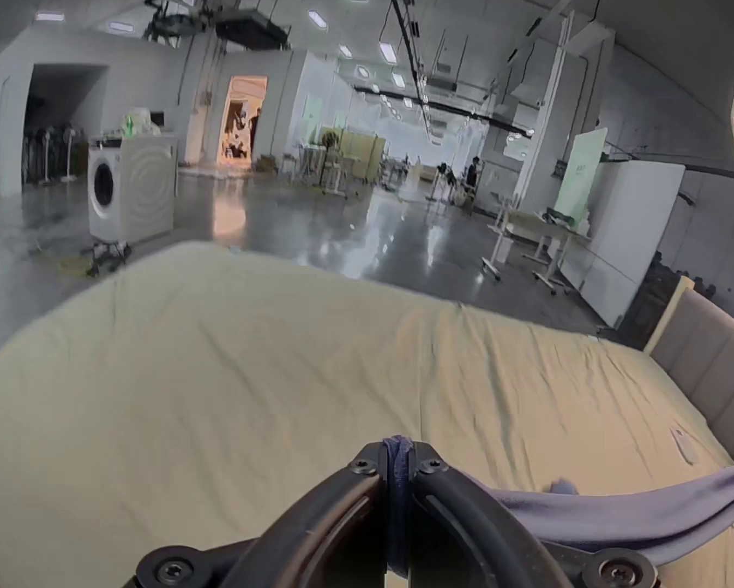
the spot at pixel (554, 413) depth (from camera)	0.58 m
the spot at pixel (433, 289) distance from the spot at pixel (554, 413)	1.92 m
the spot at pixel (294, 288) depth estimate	0.89 m
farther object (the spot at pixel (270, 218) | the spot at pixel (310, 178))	the spot at pixel (310, 178)
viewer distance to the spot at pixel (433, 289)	2.48 m
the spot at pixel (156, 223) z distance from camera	2.15 m
